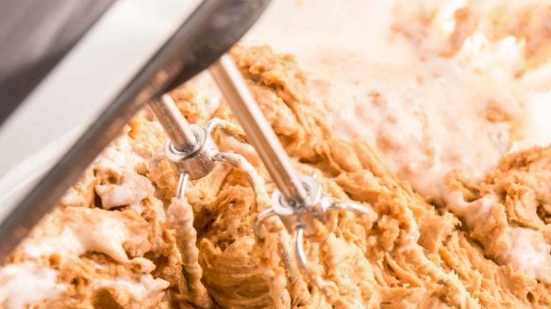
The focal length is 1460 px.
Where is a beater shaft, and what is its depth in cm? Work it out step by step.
Pixel: (258, 133)
Endpoints: (219, 60), (304, 207)
Size in the image = sqrt((304 - 219)^2 + (207 - 60)^2) = 170 px
Actual size: about 6.5 cm
Distance from the camera = focal length * actual size / size in the image = 1460 * 6.5 / 170 = 55.8 cm
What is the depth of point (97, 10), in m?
0.472
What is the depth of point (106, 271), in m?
0.661
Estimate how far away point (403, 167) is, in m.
0.779
